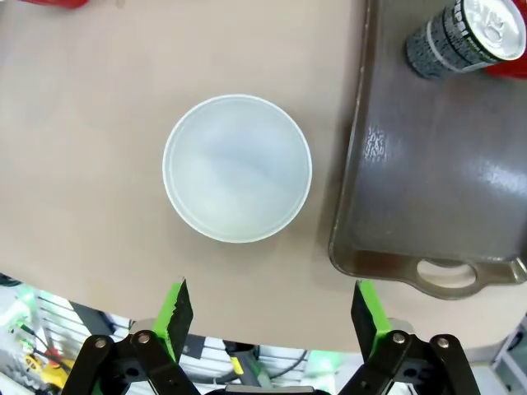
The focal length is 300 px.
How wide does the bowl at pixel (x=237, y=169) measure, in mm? 113
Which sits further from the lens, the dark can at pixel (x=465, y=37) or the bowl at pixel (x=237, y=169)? bowl
